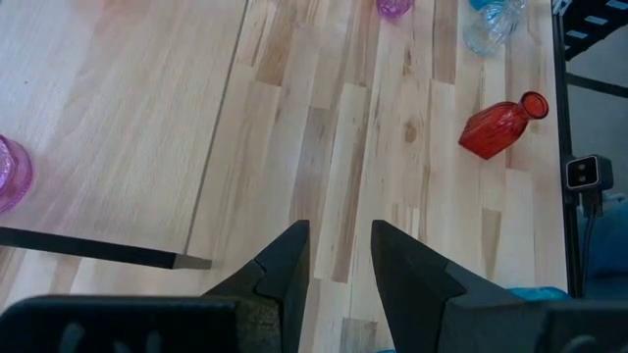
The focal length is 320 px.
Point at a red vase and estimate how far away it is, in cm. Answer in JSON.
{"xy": [496, 126], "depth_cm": 42.5}
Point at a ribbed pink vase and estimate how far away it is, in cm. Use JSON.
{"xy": [16, 166], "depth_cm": 22.4}
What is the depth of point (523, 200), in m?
0.469
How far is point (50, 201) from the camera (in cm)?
23.5
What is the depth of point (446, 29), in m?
0.530
